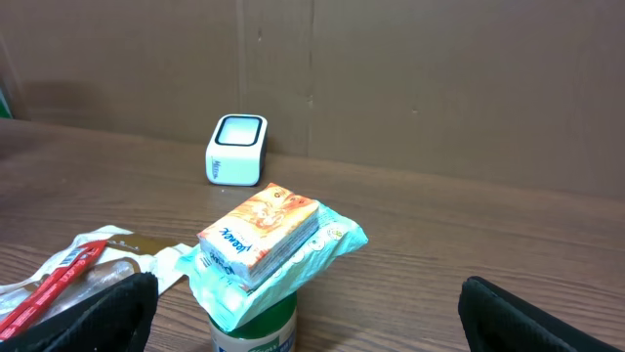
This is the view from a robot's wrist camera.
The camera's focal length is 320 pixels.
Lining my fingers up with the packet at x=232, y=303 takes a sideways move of 4.7 centimetres left.
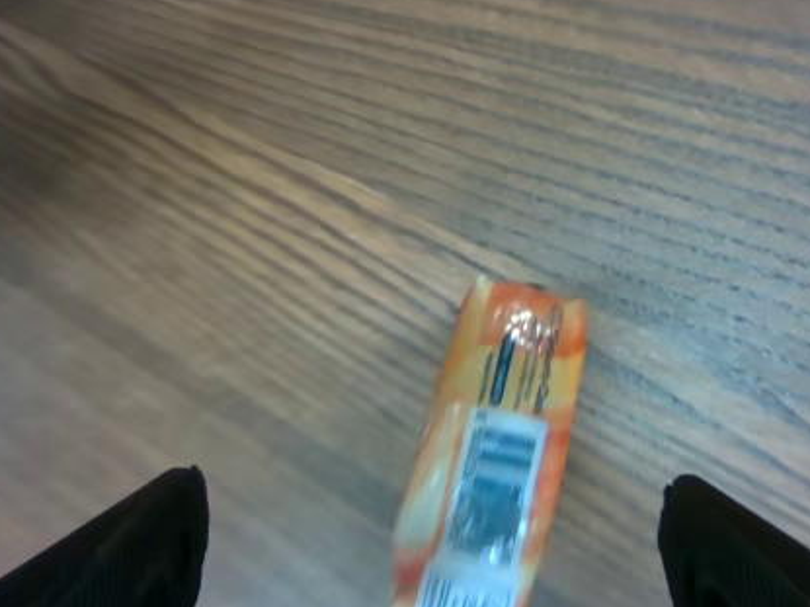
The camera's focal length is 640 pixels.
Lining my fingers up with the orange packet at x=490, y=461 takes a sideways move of 1.0 centimetres right.
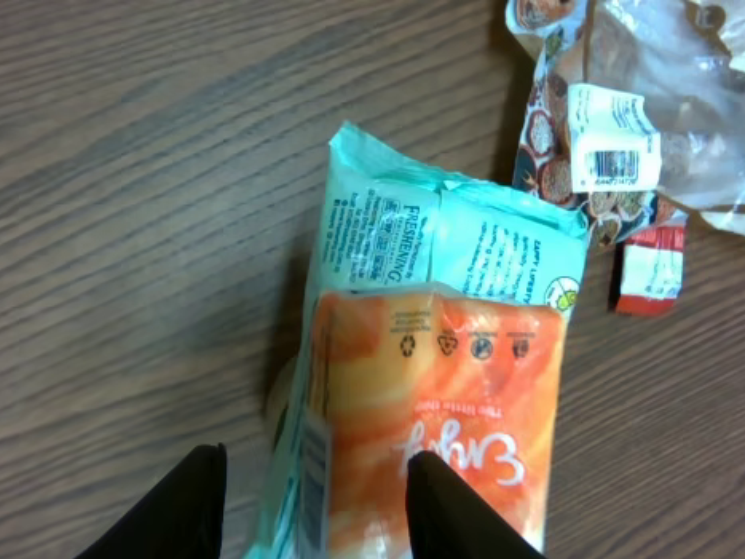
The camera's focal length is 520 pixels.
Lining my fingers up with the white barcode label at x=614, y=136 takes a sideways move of 12.8 centimetres right.
